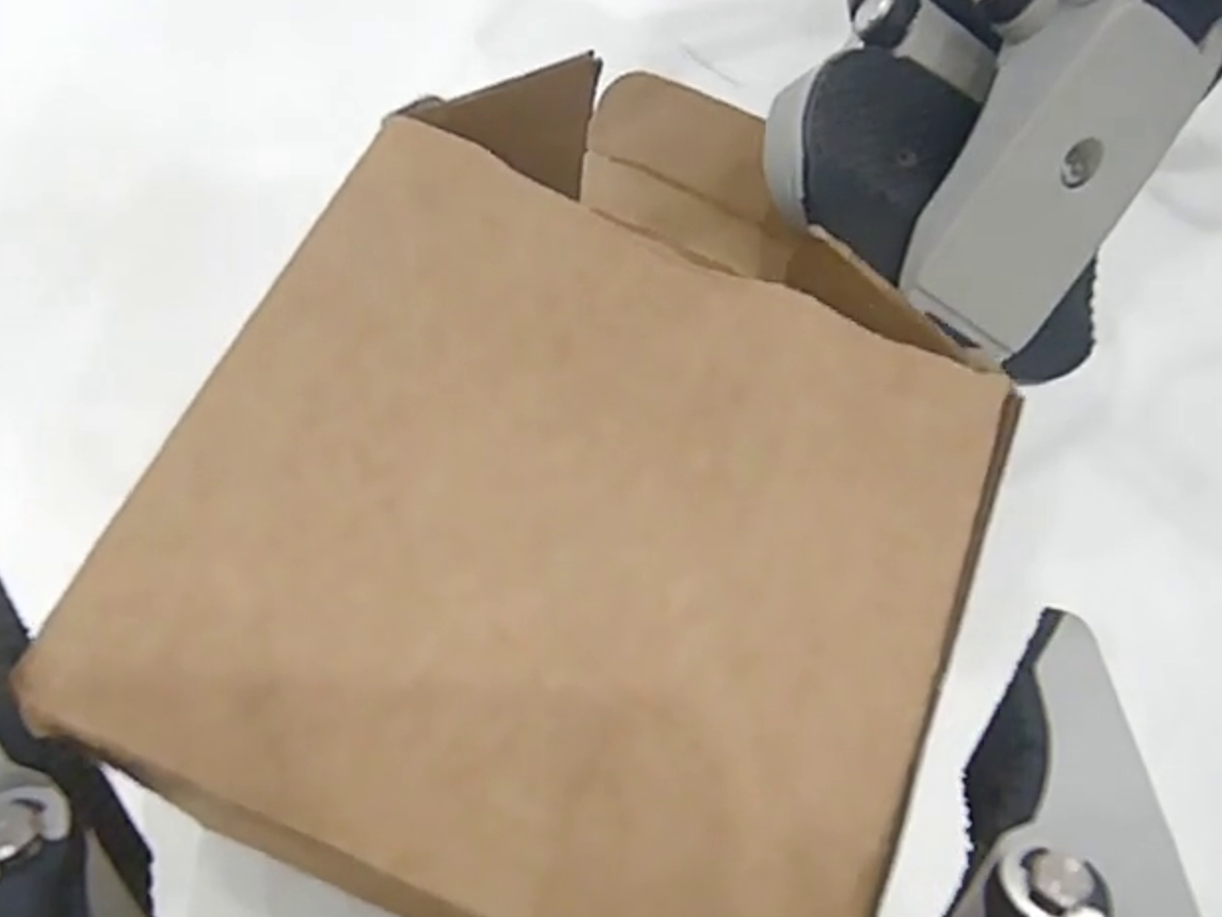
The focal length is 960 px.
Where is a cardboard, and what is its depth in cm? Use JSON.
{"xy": [540, 586], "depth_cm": 8.8}
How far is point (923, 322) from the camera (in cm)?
12.0
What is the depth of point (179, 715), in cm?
8.2
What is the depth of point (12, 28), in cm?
21.6
